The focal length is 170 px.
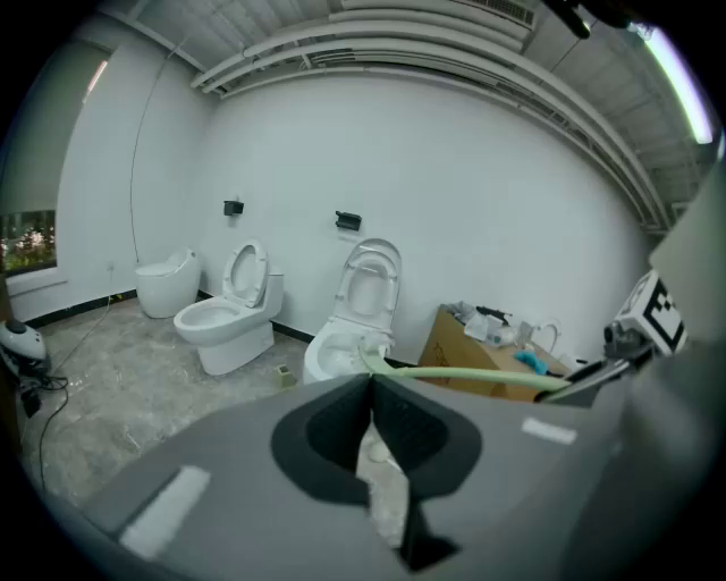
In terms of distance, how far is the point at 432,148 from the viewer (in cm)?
100.2

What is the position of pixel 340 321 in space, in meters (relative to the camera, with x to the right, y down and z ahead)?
(-0.155, 0.192, 0.999)

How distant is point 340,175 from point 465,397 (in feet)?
4.646

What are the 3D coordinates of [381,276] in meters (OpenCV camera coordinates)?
(0.090, -0.081, 1.036)

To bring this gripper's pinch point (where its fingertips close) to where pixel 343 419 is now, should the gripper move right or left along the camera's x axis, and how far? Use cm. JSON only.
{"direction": "left", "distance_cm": 2.0}

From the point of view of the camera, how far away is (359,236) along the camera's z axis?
1204mm

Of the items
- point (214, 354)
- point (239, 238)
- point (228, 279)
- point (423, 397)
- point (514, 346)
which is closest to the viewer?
point (423, 397)

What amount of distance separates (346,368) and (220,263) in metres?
1.614

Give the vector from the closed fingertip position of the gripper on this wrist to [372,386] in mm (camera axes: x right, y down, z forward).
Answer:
(-4, 8, -10)

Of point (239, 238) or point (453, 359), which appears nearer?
point (453, 359)

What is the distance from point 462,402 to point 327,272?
1280mm

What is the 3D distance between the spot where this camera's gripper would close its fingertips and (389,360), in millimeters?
1350

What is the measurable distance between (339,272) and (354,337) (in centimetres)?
52.7

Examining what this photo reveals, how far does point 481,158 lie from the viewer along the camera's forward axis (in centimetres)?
95.8

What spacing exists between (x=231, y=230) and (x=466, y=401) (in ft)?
6.354

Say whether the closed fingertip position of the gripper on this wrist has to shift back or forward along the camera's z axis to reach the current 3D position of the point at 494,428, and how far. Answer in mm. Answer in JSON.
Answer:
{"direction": "back", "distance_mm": 68}

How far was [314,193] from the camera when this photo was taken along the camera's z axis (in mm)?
1182

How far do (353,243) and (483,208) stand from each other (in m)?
0.998

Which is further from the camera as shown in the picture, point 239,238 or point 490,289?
point 239,238

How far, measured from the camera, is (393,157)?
1.056 meters

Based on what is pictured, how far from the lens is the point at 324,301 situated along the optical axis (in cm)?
132.5

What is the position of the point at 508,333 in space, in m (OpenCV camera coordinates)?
(0.733, 0.226, 0.726)

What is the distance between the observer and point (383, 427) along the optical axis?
0.088m

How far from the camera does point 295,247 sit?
1.284m

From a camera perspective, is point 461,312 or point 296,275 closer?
point 461,312

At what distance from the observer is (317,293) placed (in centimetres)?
132.4

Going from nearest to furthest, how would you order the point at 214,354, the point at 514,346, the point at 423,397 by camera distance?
1. the point at 423,397
2. the point at 514,346
3. the point at 214,354
